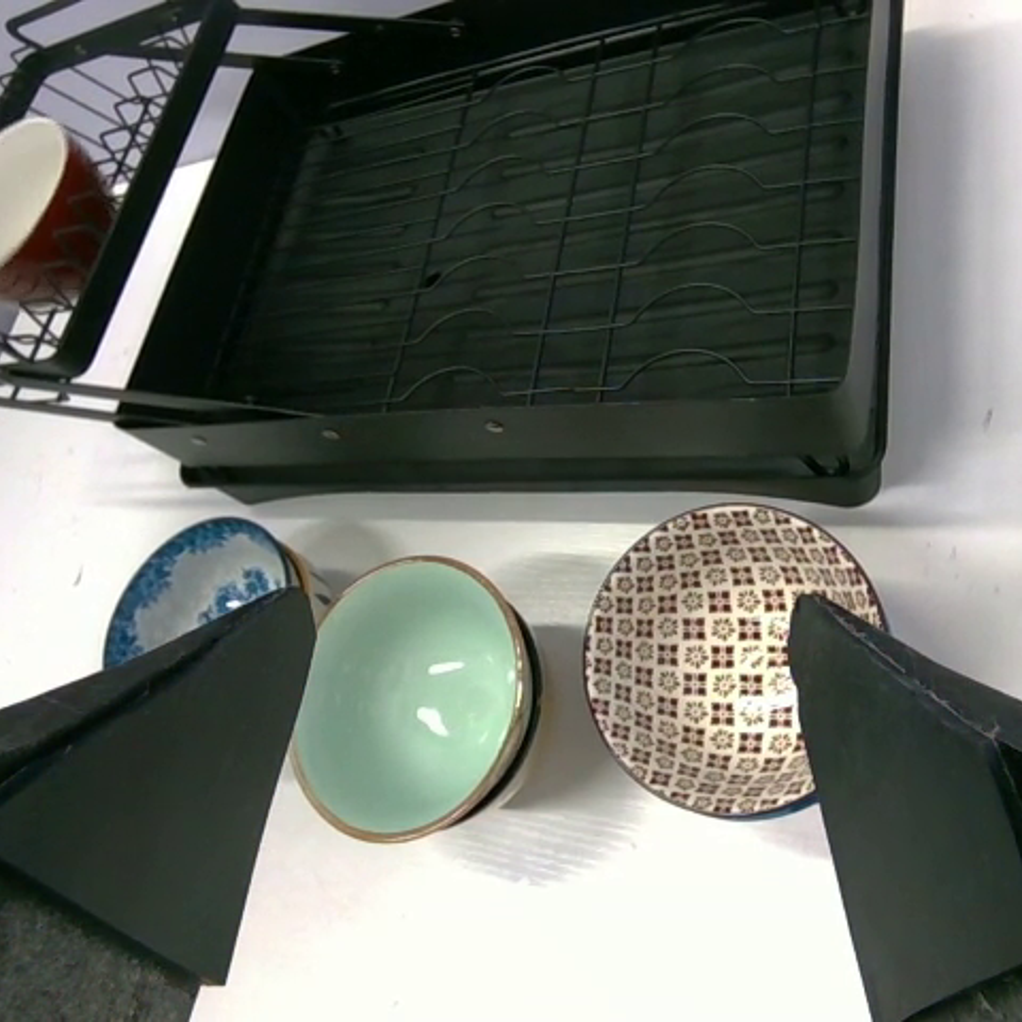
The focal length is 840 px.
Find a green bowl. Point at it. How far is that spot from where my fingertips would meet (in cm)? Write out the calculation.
Where the fingertips would meet: at (544, 611), depth: about 14.9 cm
Green bowl: at (414, 718), depth: about 39.5 cm
Forward = object depth - fingertip depth = 39.5 - 14.9 = 24.6 cm
Right of the fingertips: about -7.0 cm
Down from the fingertips: about 8.1 cm
Straight-line distance = sqrt(forward^2 + right^2 + down^2) = sqrt(24.6^2 + (-7.0)^2 + 8.1^2) = 26.8 cm
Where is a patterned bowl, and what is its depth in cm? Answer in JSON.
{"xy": [688, 629], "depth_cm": 36.7}
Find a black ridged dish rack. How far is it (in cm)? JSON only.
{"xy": [507, 245], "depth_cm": 51.2}
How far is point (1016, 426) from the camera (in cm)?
37.4
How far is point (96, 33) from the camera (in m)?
0.554
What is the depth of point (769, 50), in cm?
47.4
